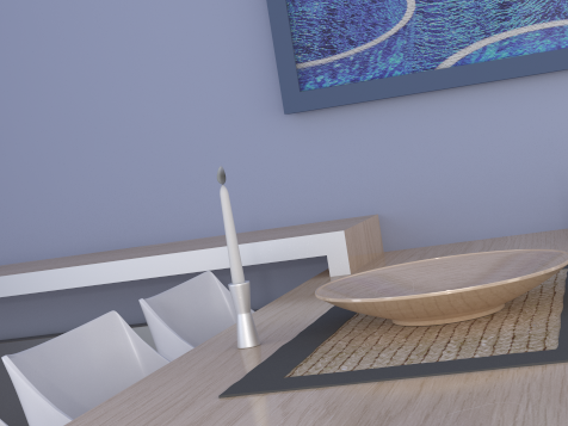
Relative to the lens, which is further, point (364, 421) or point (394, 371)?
point (394, 371)

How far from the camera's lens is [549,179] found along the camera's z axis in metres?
3.17

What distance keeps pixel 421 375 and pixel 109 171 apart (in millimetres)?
2228

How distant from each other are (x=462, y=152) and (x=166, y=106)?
980 mm

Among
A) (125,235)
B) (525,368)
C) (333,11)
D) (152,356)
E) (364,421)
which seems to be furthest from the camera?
(125,235)

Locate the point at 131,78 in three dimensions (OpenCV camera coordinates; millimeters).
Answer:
(-493, -440, 3529)

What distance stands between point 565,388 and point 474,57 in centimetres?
194

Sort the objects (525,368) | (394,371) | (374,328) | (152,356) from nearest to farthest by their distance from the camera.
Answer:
(525,368), (394,371), (374,328), (152,356)

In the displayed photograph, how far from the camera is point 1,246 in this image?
373cm

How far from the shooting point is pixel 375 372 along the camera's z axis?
5.24ft

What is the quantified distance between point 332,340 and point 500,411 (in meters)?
0.68

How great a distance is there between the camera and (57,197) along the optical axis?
3.65 metres

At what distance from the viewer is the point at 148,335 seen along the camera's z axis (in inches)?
138

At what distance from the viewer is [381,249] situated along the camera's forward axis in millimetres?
3308

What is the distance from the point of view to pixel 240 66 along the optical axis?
3418mm

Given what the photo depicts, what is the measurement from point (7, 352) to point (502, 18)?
1.98 metres

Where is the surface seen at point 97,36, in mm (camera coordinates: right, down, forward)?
(-607, -577, 3548)

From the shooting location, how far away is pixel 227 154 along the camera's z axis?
3.46 m

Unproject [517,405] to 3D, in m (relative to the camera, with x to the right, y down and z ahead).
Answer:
(0.29, 0.24, 1.29)

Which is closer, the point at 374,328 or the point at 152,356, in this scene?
the point at 374,328

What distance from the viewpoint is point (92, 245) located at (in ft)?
11.9

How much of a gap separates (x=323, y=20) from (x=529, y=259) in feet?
4.55
